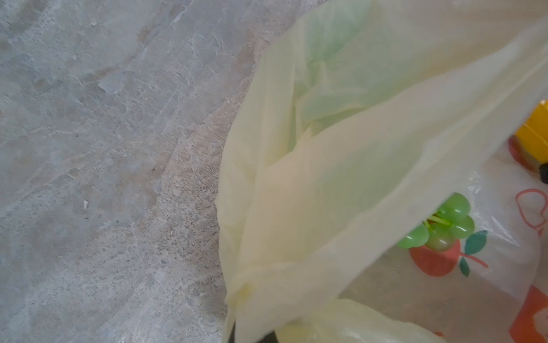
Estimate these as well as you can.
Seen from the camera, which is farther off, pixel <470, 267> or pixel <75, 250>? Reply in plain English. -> Pixel <470, 267> is deeper.
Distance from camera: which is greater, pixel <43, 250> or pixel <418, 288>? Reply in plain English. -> pixel <418, 288>
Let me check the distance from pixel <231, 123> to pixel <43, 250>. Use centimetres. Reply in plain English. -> Just about 13.8 centimeters.
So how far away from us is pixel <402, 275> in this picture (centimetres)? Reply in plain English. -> Its depth is about 17.0 centimeters.
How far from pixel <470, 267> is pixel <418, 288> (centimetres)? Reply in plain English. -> My estimate is 4.2 centimeters.
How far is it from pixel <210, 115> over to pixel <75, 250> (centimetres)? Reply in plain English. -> My estimate is 11.6 centimeters.
